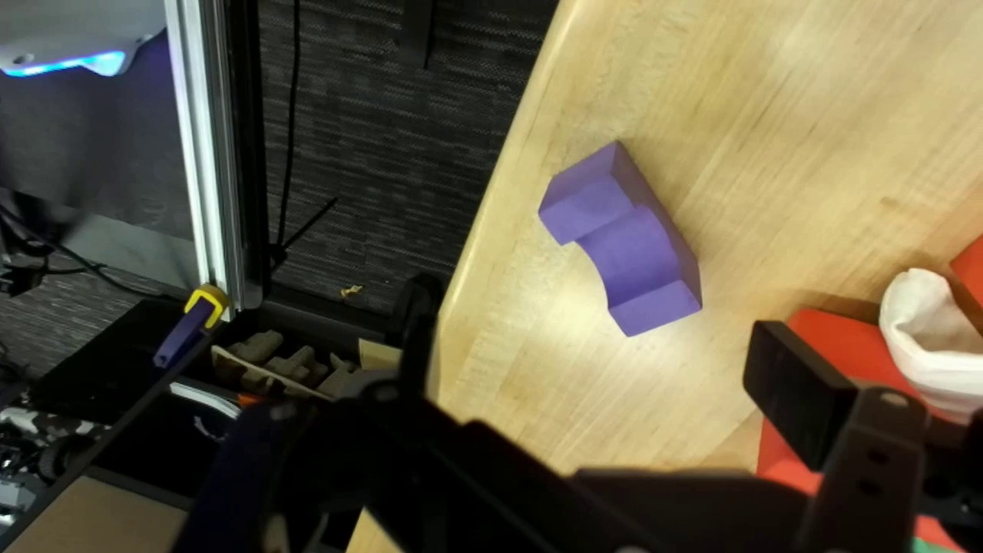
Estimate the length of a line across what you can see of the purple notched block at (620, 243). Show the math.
Physical size ≈ 8.2 cm
Opposite edges: (571, 167), (672, 322)
Size in pixels = √((672 − 571)² + (322 − 167)²) = 185 px
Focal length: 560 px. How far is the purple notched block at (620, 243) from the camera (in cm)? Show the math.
Depth = focal length × physical size ÷ size in pixels = 560 × 8.2 ÷ 185 = 24.8 cm
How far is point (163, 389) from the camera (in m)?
1.34
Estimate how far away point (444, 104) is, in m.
1.30
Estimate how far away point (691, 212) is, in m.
0.26
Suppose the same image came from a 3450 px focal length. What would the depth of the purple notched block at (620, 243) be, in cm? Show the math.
Depth = focal length × physical size ÷ size in pixels = 3450 × 8.2 ÷ 185 = 152.9 cm
